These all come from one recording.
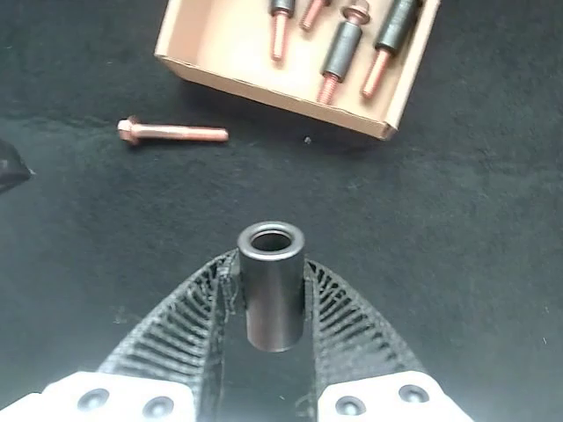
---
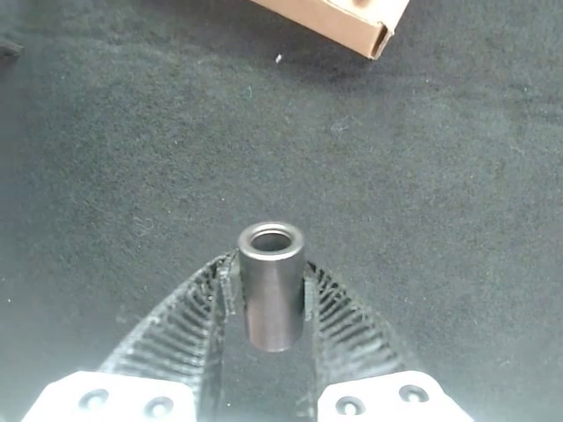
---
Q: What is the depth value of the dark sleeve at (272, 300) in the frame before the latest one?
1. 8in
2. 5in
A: 2. 5in
